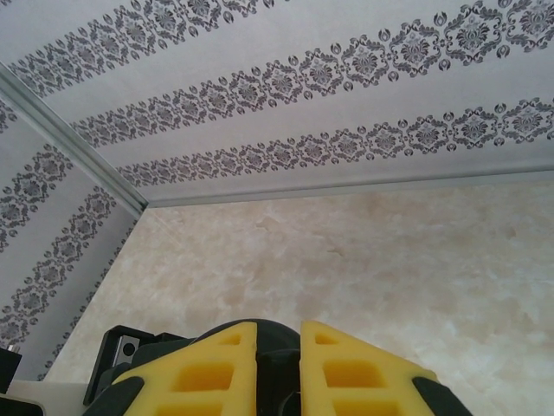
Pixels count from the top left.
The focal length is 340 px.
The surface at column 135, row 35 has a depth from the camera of 49 centimetres.
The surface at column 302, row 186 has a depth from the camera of 65 centimetres.
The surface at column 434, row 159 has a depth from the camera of 52 centimetres.
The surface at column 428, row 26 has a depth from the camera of 38 centimetres.
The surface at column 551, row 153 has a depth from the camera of 46 centimetres.
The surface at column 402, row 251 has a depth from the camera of 47 centimetres.
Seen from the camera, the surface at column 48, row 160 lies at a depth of 70 centimetres.
